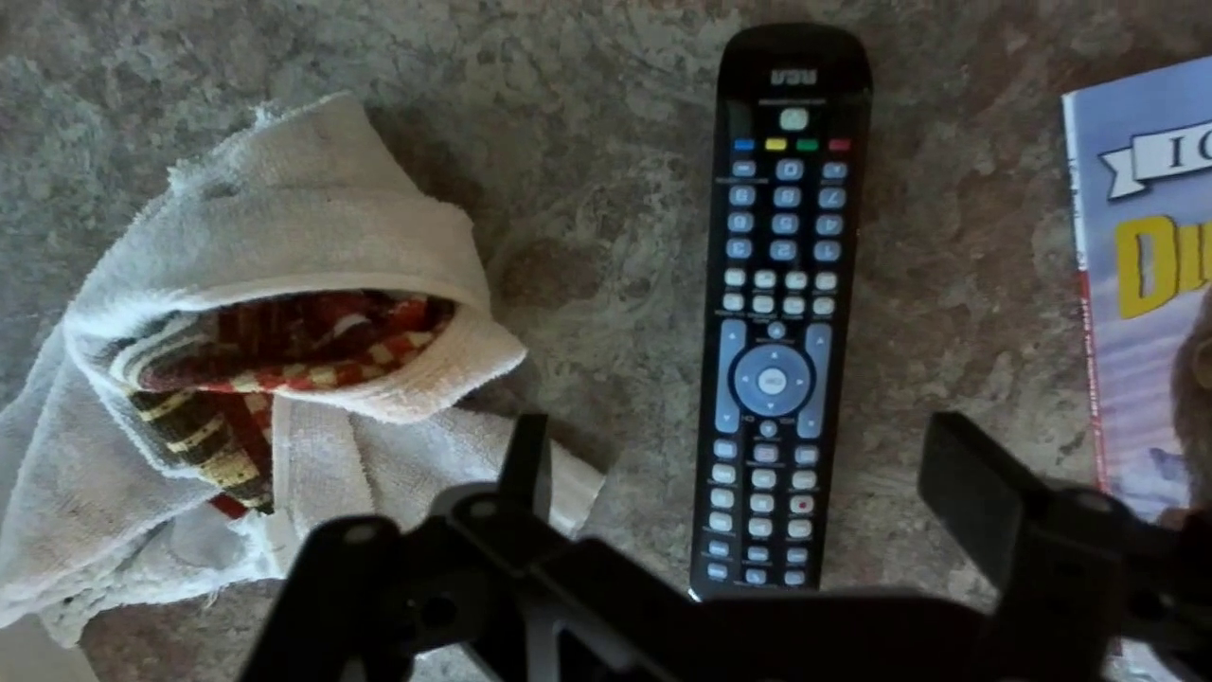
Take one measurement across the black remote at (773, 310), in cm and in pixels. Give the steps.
Real span ≈ 4.5 cm
Opposite edges: (704, 306), (850, 316)
Span in pixels = √((850 − 704)² + (316 − 306)²) = 146 px
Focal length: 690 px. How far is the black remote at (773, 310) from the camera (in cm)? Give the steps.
Distance = focal length × real span ÷ span in pixels = 690 × 4.5 ÷ 146 = 21.3 cm
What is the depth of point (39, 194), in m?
0.282
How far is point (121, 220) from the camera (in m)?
0.280
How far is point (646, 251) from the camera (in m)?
0.256
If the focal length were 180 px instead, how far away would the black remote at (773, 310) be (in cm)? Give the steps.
Distance = focal length × real span ÷ span in pixels = 180 × 4.5 ÷ 146 = 5.5 cm
